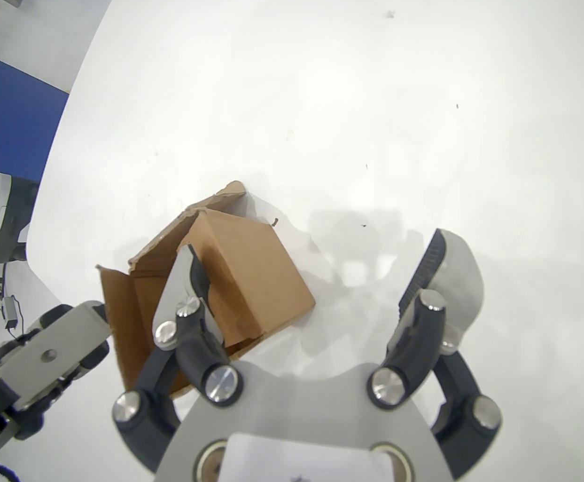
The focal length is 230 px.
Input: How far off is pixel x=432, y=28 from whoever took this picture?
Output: 16 cm.
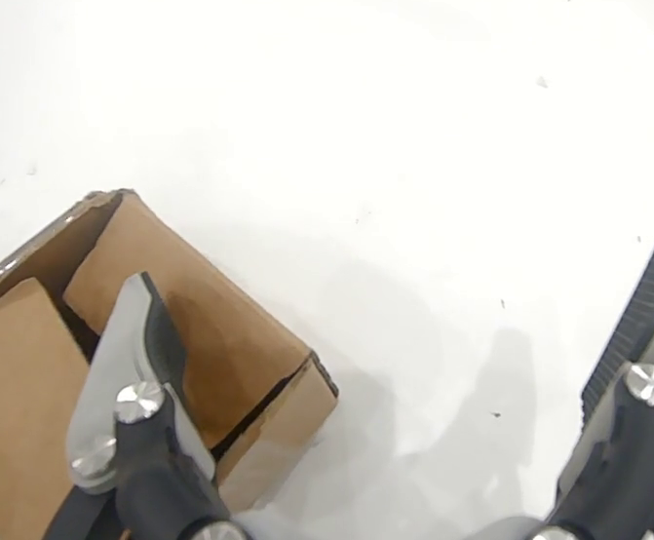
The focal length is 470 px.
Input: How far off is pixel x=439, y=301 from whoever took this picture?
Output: 20 cm.
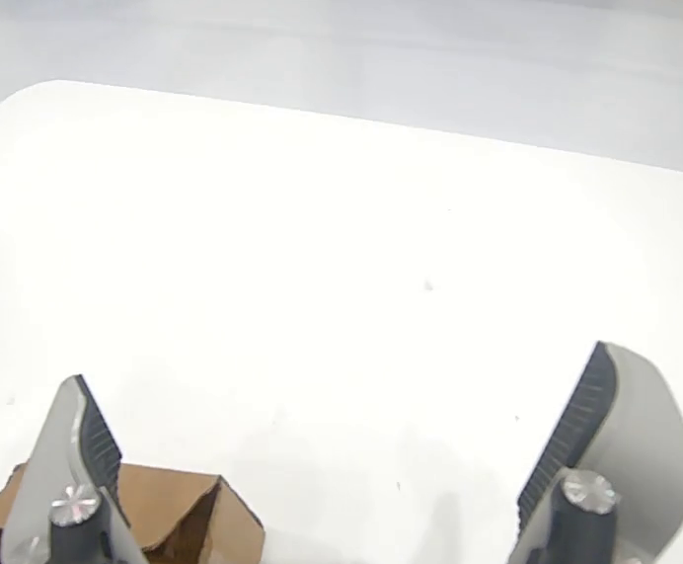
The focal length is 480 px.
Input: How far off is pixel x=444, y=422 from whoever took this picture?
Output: 26 cm.
